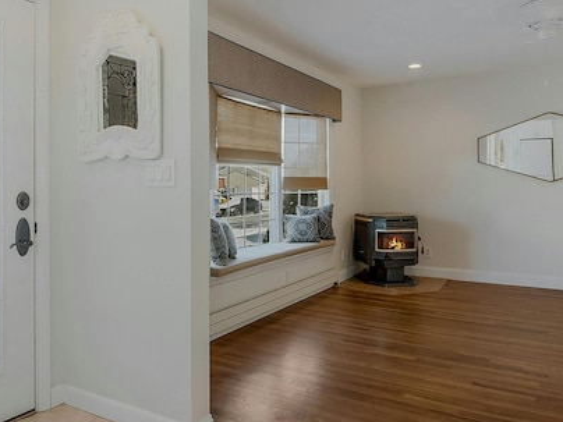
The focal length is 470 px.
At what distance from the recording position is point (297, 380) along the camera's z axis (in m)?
3.00

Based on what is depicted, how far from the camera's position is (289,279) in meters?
4.85

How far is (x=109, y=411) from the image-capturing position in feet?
7.91

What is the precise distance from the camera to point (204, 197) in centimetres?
225

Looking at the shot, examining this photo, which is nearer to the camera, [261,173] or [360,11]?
[360,11]

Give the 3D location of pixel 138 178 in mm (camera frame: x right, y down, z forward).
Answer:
(-717, -160, 2303)

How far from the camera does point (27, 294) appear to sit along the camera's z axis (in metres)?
2.43

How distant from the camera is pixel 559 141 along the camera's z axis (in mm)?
5671

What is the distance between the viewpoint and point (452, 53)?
16.5ft

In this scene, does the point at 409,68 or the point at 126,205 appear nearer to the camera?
the point at 126,205

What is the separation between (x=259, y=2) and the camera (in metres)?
3.54

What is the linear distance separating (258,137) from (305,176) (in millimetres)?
994

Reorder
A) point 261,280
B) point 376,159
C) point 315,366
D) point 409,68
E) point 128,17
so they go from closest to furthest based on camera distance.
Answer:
point 128,17, point 315,366, point 261,280, point 409,68, point 376,159

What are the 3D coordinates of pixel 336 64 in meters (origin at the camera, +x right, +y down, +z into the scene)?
(0.61, -1.66, 5.36)

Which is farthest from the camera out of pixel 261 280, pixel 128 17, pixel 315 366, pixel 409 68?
pixel 409 68

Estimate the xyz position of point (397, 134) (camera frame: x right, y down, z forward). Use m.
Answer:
(1.58, -1.05, 6.53)

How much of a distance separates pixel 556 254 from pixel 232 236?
3945mm

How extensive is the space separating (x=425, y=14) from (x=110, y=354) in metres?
3.45

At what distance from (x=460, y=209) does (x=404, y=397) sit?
3948 millimetres

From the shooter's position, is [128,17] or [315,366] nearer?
[128,17]

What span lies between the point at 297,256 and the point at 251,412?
8.19 ft

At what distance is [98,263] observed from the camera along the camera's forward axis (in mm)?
2445

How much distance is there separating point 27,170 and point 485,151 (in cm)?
533
